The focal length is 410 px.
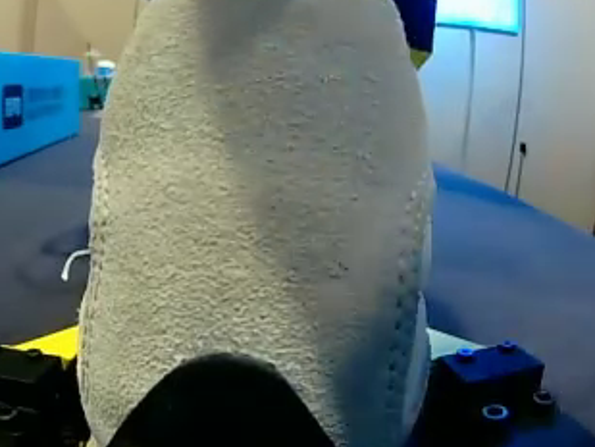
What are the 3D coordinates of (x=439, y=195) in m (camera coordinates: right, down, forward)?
(0.166, -0.029, 0.453)

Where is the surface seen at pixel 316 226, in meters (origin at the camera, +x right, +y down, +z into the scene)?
(0.003, 0.001, 0.071)

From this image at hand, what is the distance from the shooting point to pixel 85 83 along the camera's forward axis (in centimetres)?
162.2

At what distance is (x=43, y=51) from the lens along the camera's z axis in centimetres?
216.1

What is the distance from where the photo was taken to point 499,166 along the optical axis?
2260 mm

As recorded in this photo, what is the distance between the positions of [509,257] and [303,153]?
10.65 inches

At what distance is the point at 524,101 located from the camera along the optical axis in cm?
213.4

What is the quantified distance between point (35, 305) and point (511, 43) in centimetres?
259.1

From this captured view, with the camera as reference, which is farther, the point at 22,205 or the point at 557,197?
the point at 557,197

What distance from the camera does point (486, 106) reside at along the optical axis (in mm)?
2160

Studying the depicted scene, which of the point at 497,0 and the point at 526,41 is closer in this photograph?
the point at 497,0

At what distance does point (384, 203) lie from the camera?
0.077 meters

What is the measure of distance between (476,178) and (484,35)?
84.7 cm

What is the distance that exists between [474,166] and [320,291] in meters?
2.463

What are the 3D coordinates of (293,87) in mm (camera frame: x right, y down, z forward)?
(0, -26, 74)

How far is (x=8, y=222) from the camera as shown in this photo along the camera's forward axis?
252 millimetres

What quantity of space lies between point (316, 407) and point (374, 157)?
0.157 feet

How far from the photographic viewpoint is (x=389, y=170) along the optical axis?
0.257 ft

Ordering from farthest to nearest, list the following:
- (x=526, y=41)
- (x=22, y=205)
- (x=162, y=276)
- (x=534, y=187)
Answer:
(x=534, y=187)
(x=526, y=41)
(x=22, y=205)
(x=162, y=276)

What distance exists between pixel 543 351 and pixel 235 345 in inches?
6.91

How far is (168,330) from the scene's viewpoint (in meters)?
0.068

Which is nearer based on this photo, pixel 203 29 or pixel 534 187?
pixel 203 29

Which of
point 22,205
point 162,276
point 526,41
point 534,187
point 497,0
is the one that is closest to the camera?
point 162,276
